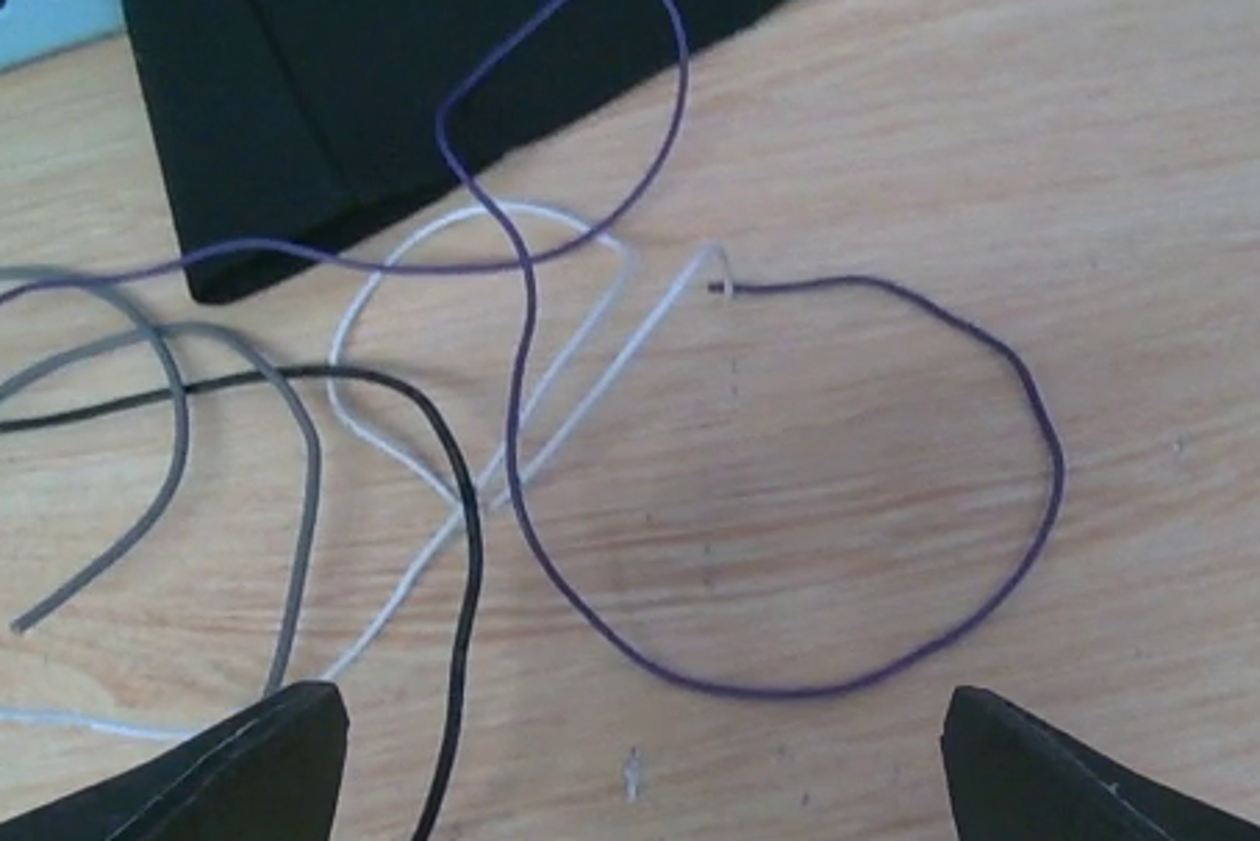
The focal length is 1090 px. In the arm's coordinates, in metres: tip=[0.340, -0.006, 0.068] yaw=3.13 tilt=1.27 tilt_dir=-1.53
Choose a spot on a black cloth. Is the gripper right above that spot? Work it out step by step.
Black cloth: at (301, 34)
Where the gripper would land: (700, 797)
Offset right in the picture ~ -0.083 m
Offset up in the picture ~ 0.166 m
Picture right, in the arm's axes = (cos(yaw), sin(yaw)) = (cos(3.13), sin(3.13)) = (-1.000, 0.012)
Picture up, in the arm's axes = (-sin(yaw), cos(yaw)) = (-0.012, -1.000)
Move = offset right * picture right + offset up * picture up = -0.083 * (-1.000, 0.012) + 0.166 * (-0.012, -1.000) = (0.081, -0.167) m
Goal = tip + move = (0.340, -0.006) + (0.081, -0.167) = (0.421, -0.173) m
Distance to move = sqrt(0.081**2 + (-0.167)**2) = 0.186 m
Lined up (within 0.02 m)? 0.186 >= 0.02, so no
